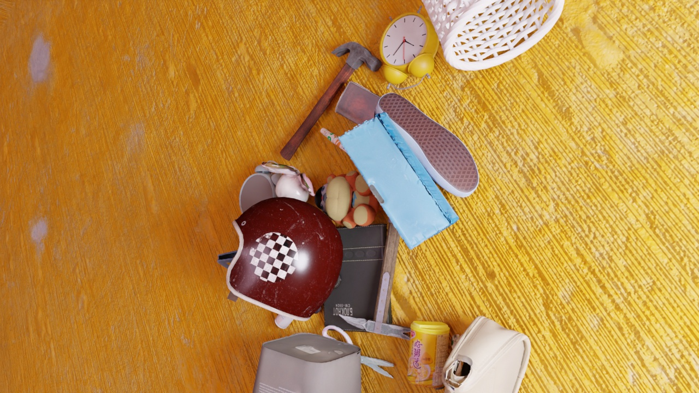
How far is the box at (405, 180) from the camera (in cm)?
87.2
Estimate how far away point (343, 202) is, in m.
0.94
